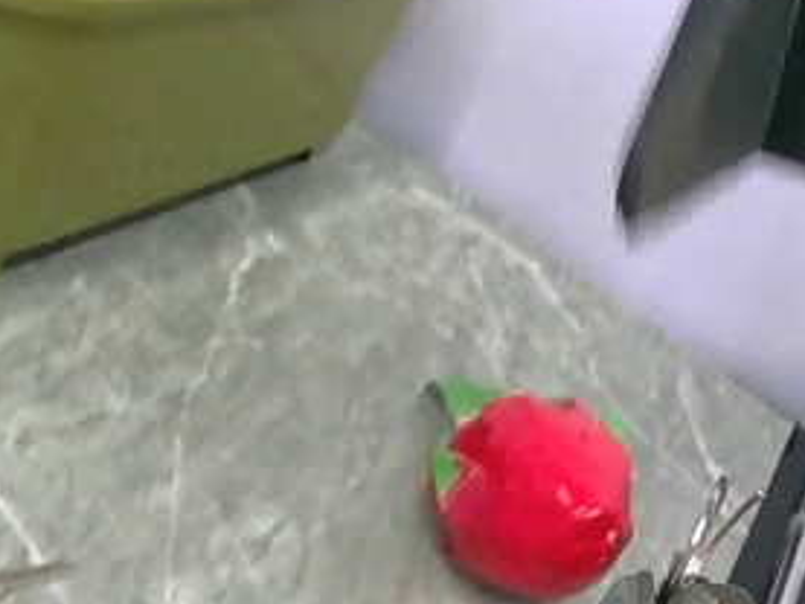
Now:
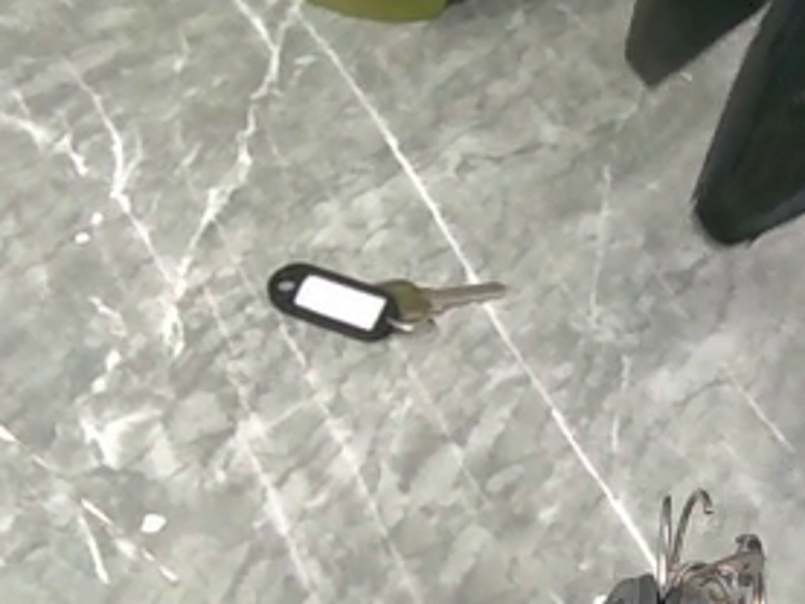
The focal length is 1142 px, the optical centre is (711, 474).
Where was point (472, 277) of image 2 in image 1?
[36, 557]
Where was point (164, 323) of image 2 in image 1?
out of view
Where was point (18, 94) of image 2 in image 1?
out of view
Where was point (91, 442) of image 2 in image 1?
out of view
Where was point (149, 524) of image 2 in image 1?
out of view
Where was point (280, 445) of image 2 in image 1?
out of view
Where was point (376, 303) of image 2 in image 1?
out of view
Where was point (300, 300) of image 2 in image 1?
out of view
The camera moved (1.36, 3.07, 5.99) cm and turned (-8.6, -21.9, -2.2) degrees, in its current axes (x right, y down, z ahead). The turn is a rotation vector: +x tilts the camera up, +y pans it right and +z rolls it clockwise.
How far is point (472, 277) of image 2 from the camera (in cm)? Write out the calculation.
In image 1: (36, 557)
Lens distortion: too large to triangulate
Depth by eye ≈ 44.3 cm
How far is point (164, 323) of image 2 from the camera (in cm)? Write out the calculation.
In image 1: out of view, so can't triangulate
Depth by eye ≈ 39.2 cm
